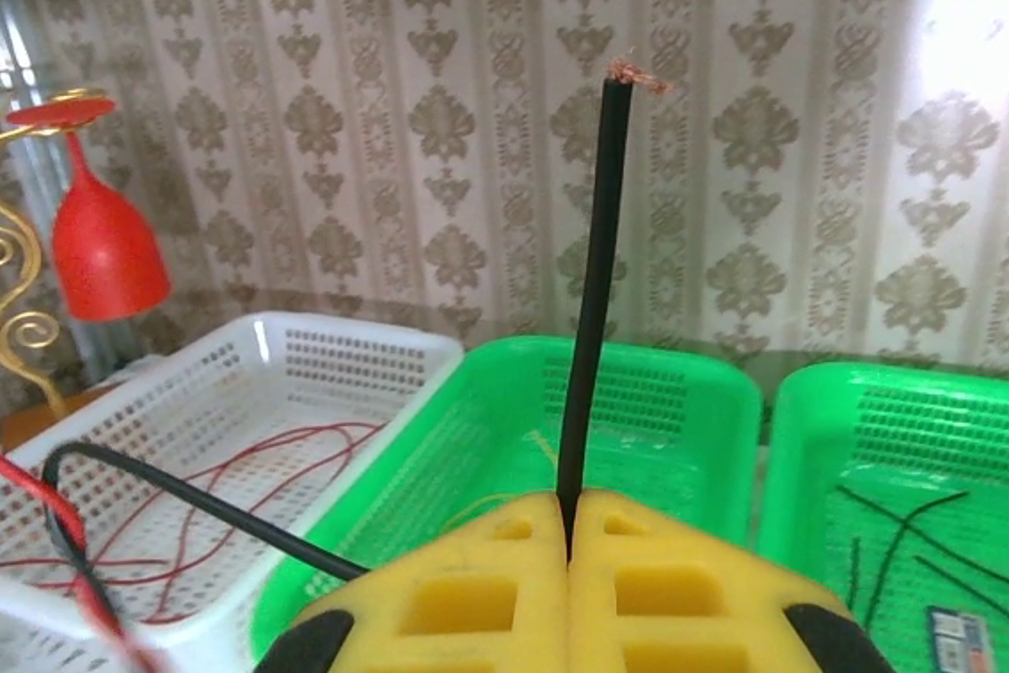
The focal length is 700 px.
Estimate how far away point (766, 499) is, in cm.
44.6
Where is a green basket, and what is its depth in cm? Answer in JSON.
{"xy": [897, 435], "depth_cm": 58.2}
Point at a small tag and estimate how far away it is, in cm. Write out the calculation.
Position in the image: (961, 638)
Edges: (932, 652), (992, 644)
Size in pixels = √((992 − 932)² + (652 − 644)²) = 61 px
Actual size ≈ 4.0 cm
Depth = focal length × actual size ÷ size in pixels = 700 × 4.0 ÷ 61 = 45.9 cm
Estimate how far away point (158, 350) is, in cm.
89.1
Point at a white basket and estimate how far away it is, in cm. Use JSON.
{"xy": [270, 373], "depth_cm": 71.8}
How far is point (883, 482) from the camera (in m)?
0.580
